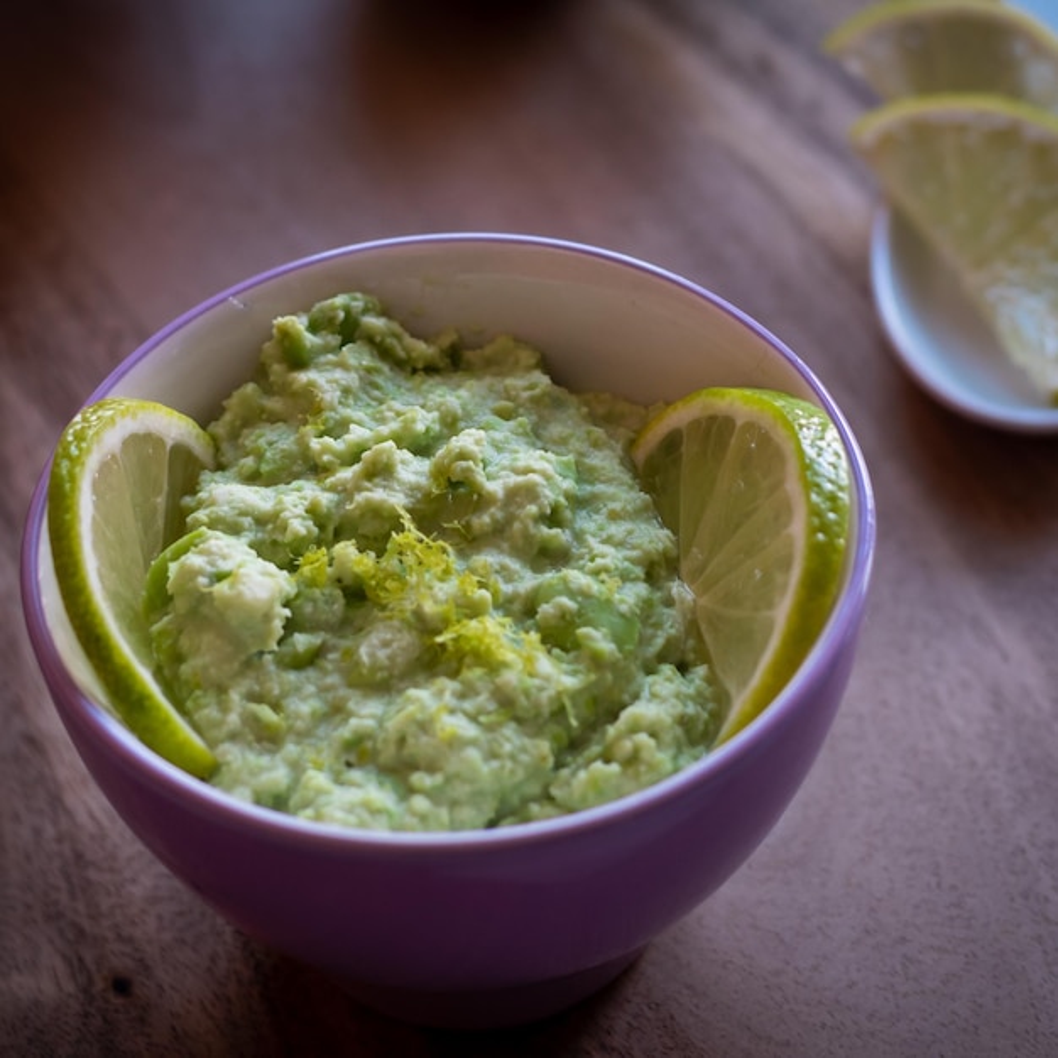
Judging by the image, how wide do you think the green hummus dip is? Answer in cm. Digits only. 8.7
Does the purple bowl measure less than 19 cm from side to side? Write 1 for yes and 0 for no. 1
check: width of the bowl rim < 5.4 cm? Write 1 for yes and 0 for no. 0
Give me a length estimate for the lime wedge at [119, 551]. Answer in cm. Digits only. 5.2
